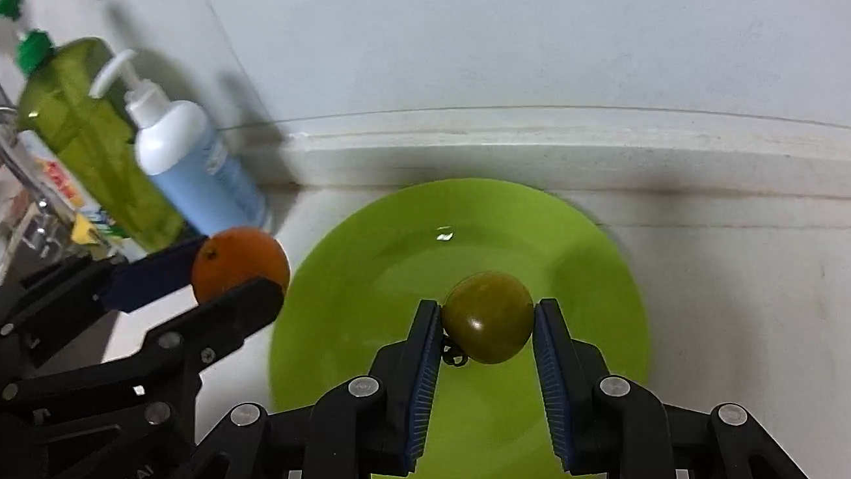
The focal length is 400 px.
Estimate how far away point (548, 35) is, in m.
0.210
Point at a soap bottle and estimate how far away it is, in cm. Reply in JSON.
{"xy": [179, 147], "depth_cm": 19.9}
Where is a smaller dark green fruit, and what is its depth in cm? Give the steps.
Location: (486, 314)
Edges: (459, 283), (521, 348)
Span in pixels = sqrt((521 - 459)**2 + (348 - 283)**2) = 90 px
Physical span ~ 2.7 cm
Distance = focal length * physical span / span in pixels = 400 * 2.7 / 90 = 12.0 cm
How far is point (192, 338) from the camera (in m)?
0.089
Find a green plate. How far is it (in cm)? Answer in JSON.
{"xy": [486, 473], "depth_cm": 16.7}
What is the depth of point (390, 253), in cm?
26.0
